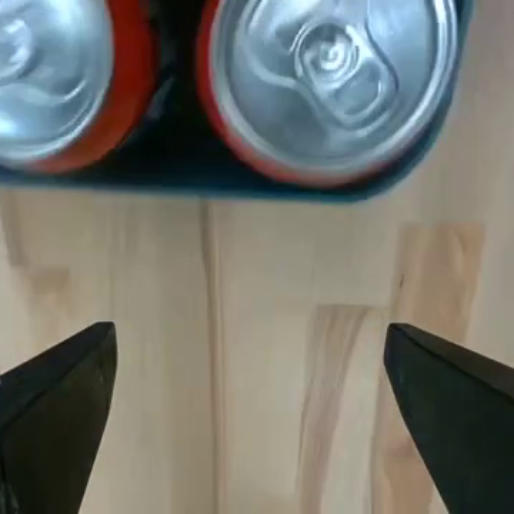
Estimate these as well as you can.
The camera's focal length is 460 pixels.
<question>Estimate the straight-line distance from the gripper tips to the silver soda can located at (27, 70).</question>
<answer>The straight-line distance between the gripper tips and the silver soda can located at (27, 70) is 0.086 meters.</answer>
